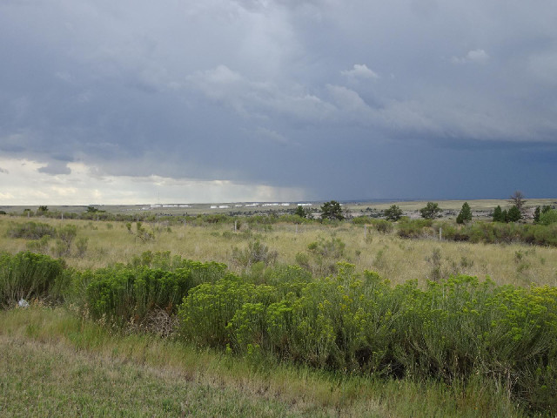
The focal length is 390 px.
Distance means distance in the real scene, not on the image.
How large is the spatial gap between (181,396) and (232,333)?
171cm

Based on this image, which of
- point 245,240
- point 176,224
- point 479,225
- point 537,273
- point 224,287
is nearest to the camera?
point 224,287

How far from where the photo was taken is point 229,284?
21.8ft

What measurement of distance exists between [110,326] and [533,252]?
20364 millimetres

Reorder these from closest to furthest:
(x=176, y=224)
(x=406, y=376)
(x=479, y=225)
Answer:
1. (x=406, y=376)
2. (x=479, y=225)
3. (x=176, y=224)

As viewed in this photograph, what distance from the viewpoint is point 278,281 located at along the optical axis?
25.8ft

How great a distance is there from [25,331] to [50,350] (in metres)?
1.31

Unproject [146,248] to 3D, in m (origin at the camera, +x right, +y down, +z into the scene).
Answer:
(-6.58, 1.98, 19.47)

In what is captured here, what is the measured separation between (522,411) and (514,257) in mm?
16215

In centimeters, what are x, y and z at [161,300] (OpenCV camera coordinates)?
(-219, 171, 728)

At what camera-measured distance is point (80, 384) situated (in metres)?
4.19

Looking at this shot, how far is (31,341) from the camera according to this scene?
5.66m

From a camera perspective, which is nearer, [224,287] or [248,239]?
[224,287]

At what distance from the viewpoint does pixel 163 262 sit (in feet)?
31.1

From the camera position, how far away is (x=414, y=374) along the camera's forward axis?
4.79 meters

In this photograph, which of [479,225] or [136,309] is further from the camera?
[479,225]

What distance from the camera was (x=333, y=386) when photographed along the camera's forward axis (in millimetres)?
4434

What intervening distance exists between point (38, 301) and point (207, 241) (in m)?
14.4

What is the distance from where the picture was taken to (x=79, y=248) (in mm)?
17203

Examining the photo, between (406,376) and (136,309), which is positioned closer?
(406,376)

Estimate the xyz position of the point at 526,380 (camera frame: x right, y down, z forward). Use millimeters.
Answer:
(2749, 1908, 4328)

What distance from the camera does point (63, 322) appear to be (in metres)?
6.50

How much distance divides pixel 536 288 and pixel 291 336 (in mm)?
3371
